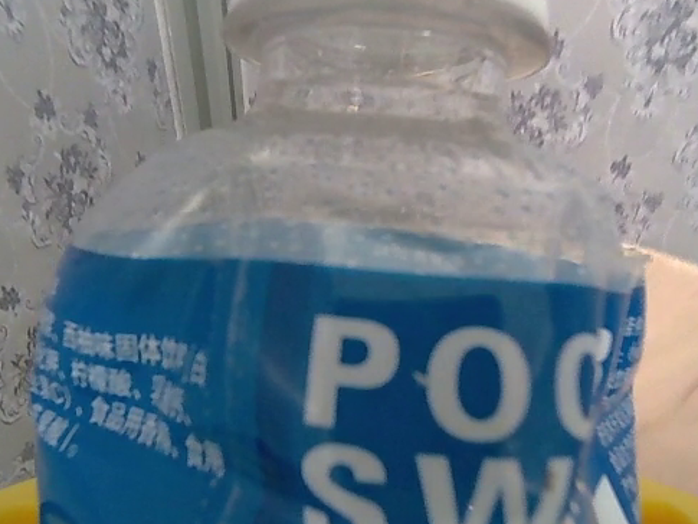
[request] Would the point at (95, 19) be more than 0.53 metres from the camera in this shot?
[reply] no
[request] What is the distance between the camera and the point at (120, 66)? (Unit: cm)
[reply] 28.8 centimetres
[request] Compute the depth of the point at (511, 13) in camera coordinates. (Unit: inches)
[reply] 3.2 inches
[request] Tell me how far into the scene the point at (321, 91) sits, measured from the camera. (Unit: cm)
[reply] 8.1 centimetres
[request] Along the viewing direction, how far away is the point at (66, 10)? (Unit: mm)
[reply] 242 millimetres
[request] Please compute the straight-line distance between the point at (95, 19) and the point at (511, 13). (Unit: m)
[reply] 0.244 metres
